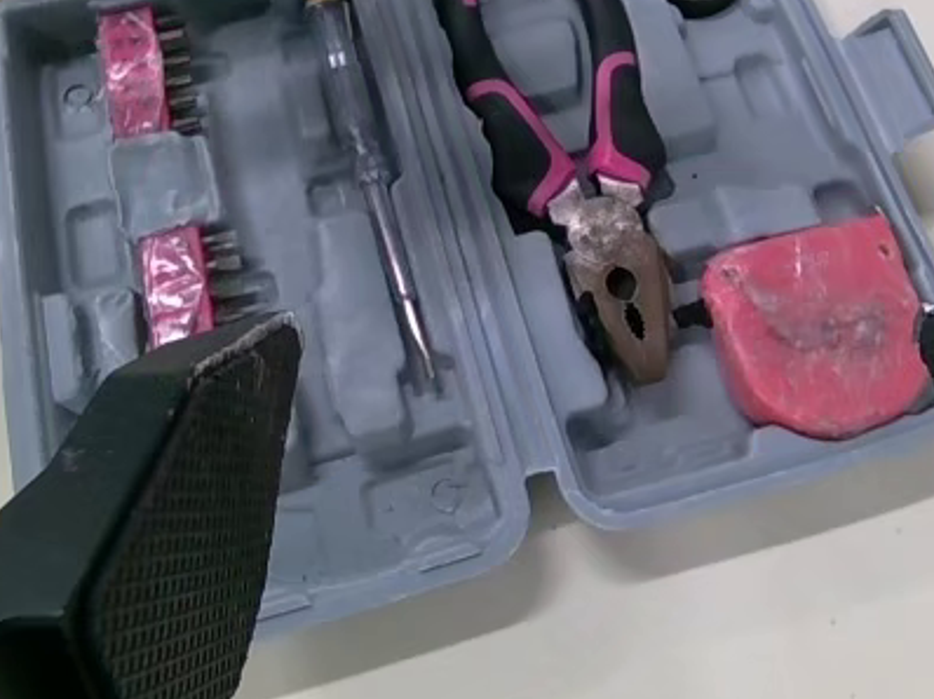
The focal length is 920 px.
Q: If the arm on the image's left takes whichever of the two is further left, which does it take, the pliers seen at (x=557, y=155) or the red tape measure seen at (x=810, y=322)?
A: the pliers
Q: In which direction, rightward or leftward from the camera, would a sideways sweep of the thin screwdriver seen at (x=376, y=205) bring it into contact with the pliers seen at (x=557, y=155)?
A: rightward
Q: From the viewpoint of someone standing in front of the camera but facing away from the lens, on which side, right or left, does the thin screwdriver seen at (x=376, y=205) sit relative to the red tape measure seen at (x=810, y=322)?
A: left
